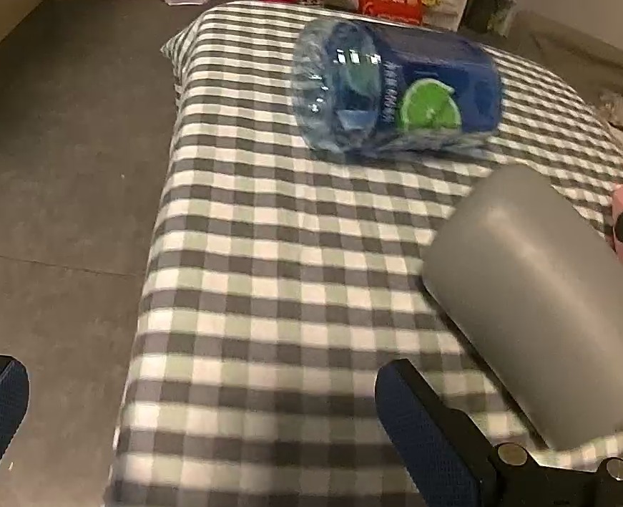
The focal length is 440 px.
The z-distance from the camera to the blue bottle located at (396,92) is 19.9 centimetres.
Between the spot at pixel (204,266) and the spot at pixel (489,237), the one more in the foreground is the spot at pixel (489,237).
The range from the camera to the spot at pixel (400,344) is 17.9 centimetres.
Taking depth into account, the blue bottle located at (396,92) and the grey cup located at (546,300) are 11.7 centimetres apart.
The estimated depth of the spot at pixel (306,277) from the camera is 18.7 centimetres.
Between the grey cup located at (546,300) and the spot at pixel (447,238), the more distant from the lens is the spot at pixel (447,238).
Seen from the camera, the spot at pixel (443,134) lies at a depth of 22.5 centimetres.
By my estimate, the spot at pixel (152,185) is 86.2 centimetres from the camera.
